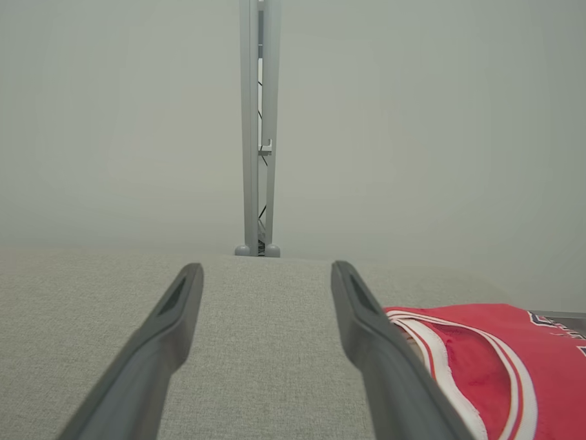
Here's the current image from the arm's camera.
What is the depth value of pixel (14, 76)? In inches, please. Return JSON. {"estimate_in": 24.6}
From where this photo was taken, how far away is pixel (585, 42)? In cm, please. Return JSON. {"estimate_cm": 65.8}
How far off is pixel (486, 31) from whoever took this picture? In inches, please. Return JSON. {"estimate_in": 25.5}
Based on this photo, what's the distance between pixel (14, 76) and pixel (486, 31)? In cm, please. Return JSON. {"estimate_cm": 94.8}
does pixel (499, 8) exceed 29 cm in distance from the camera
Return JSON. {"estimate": true}
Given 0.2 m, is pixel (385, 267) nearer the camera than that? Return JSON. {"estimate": false}
